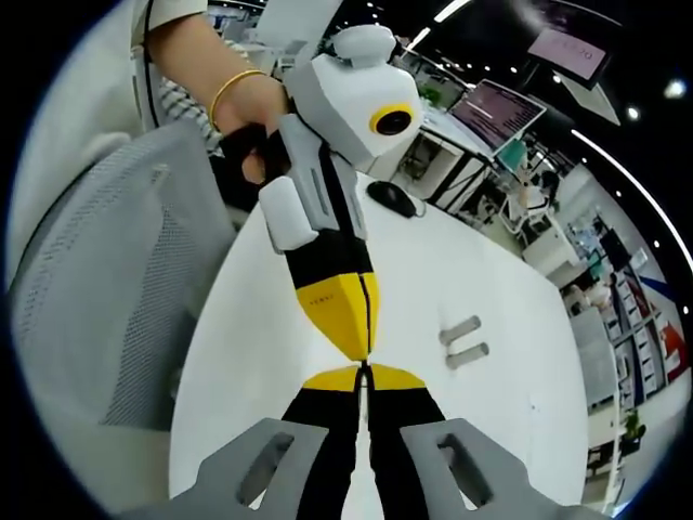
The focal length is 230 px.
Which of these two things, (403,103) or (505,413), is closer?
(403,103)

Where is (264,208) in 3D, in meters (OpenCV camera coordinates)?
(-0.042, -0.025, 0.095)

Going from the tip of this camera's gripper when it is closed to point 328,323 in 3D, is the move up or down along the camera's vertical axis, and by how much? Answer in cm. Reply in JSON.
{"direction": "up", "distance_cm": 3.4}

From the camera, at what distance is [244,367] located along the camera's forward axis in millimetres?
185

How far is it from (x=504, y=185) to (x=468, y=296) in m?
2.159

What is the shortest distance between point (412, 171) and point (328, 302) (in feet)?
8.548

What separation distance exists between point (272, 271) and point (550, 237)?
3694mm

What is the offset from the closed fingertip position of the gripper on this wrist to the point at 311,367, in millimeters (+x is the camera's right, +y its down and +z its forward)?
(-52, 43, 90)

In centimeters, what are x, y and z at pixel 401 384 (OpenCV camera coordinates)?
(1.8, 4.9, 8.5)

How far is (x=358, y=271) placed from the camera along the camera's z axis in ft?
0.421

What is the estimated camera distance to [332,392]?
7.8cm

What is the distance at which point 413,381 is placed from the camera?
0.085 metres

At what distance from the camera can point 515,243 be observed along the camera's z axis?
10.079ft

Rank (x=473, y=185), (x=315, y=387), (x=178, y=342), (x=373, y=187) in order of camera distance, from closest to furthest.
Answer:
1. (x=315, y=387)
2. (x=178, y=342)
3. (x=373, y=187)
4. (x=473, y=185)

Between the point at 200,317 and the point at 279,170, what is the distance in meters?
0.183

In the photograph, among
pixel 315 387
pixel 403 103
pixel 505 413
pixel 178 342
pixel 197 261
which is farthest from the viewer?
pixel 505 413

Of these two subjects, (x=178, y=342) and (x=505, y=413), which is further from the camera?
(x=505, y=413)

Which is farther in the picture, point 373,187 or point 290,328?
point 373,187

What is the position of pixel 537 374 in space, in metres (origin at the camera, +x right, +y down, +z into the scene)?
(0.420, 0.256, 0.369)

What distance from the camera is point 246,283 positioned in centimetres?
23.5

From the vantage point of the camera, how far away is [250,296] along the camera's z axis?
230 millimetres

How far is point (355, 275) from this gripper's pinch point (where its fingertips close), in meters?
0.059

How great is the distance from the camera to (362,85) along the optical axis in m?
0.088

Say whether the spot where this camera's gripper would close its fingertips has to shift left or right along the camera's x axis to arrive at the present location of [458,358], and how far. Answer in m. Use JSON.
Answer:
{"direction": "right", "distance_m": 0.133}

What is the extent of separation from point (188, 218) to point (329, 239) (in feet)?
0.623

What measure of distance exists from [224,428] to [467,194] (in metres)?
2.306

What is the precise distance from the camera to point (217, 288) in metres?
0.215
